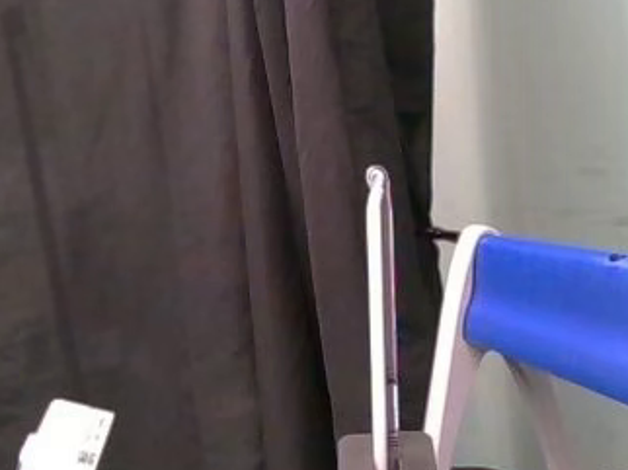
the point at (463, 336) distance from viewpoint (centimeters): 50.7
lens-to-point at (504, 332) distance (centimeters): 46.6
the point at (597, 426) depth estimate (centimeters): 105.2
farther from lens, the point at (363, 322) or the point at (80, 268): point at (80, 268)
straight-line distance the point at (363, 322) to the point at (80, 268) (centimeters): 48.1
